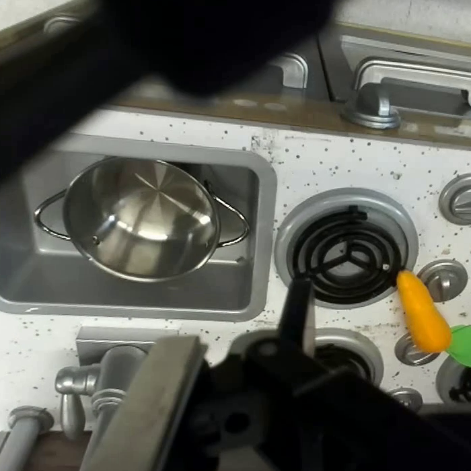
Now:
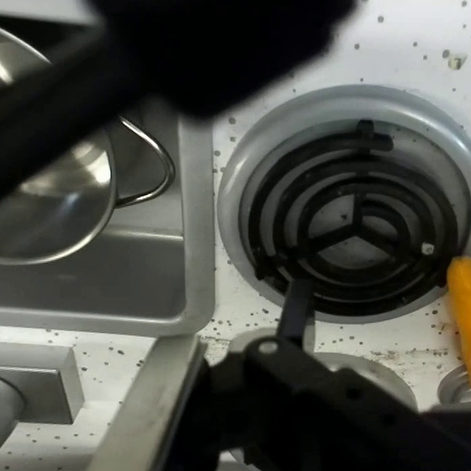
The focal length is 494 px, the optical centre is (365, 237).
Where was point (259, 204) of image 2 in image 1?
[298, 247]
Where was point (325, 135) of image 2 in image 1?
[333, 211]
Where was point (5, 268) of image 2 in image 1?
[140, 284]
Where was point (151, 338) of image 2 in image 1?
[227, 322]
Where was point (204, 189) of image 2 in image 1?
[268, 239]
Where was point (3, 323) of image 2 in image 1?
[140, 316]
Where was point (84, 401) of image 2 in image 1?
hidden
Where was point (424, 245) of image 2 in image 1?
[384, 265]
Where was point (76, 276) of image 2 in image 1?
[183, 287]
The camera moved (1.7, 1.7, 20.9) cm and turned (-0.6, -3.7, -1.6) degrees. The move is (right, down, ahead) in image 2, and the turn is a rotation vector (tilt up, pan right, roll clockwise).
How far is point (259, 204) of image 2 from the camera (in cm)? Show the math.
In image 1: (298, 247)
Lens distortion: small
Corrected for the turn = (298, 247) rotated by (0.6, 3.7, 1.6) degrees = (330, 240)
Disparity in x = 330 - 259 = 71 px
Pixels from centre = 330 - 365 = -35 px
Depth = (focal length * move right - pixels from centre * move ahead) / disparity = (494 * 1.7 - (-35) * 20.9) / 71 = (839.8 - (-731.5)) / 71 = 1571.3 / 71 = 22.1 cm
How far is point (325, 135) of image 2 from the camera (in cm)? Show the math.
In image 1: (333, 211)
Lens distortion: small
Corrected for the turn = (333, 211) rotated by (0.6, 3.7, 1.6) degrees = (366, 205)
Disparity in y = 205 - 135 = 70 px
Pixels from centre = 205 - 237 = -32 px
Depth = (focal length * move down - pixels from centre * move ahead) / disparity = (494 * 1.7 - (-32) * 20.9) / 70 = (839.8 - (-668.8)) / 70 = 1508.6 / 70 = 21.6 cm
